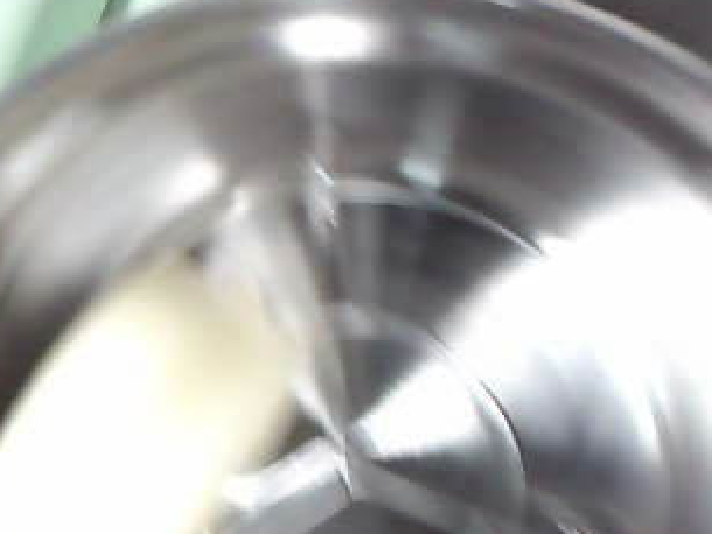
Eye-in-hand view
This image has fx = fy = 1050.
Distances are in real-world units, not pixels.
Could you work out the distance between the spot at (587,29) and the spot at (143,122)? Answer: approx. 6.4 centimetres
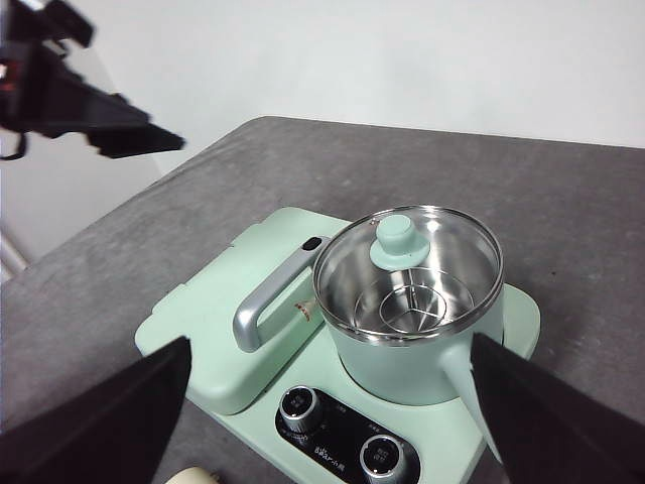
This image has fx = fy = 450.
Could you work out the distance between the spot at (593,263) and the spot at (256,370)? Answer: approx. 38.8 centimetres
